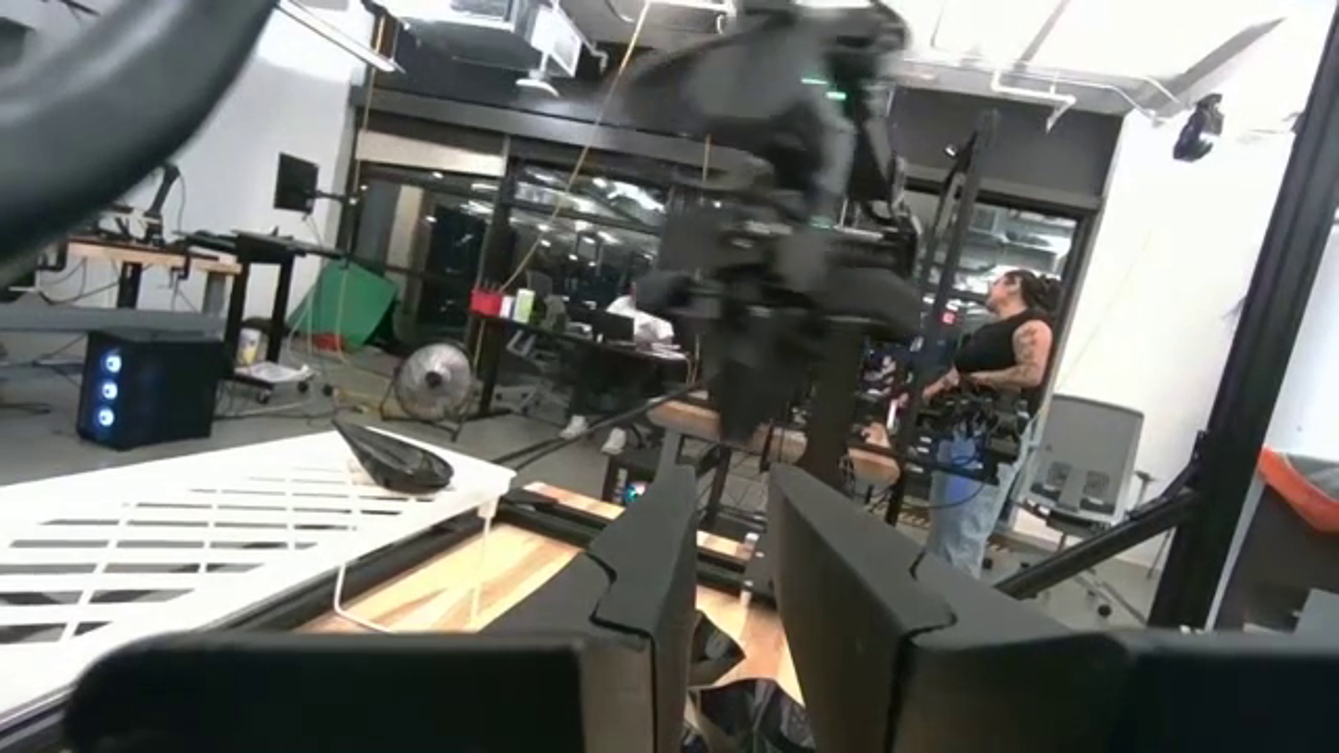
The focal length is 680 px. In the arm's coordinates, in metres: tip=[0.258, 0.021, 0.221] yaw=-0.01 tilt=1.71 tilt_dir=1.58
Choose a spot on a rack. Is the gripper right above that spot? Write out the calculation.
Rack: pixel (231, 521)
Spot straight below the gripper: below the image
Offset right in the image ~ -0.229 m
Offset up in the image ~ 0.223 m
Image right, in the arm's axes = (cos(yaw), sin(yaw)) = (cos(-0.01), sin(-0.01)) = (1.000, -0.010)
Image up, in the arm's axes = (-sin(yaw), cos(yaw)) = (0.010, 1.000)
Move = offset right * image right + offset up * image up = -0.229 * (1.000, -0.010) + 0.223 * (0.010, 1.000) = (-0.227, 0.225) m
Goal = tip + move = (0.258, 0.021) + (-0.227, 0.225) = (0.031, 0.246) m
Distance to move = sqrt((-0.227)**2 + 0.225**2) = 0.320 m
Lined up (within 0.02 m)? 0.320 >= 0.02, so no
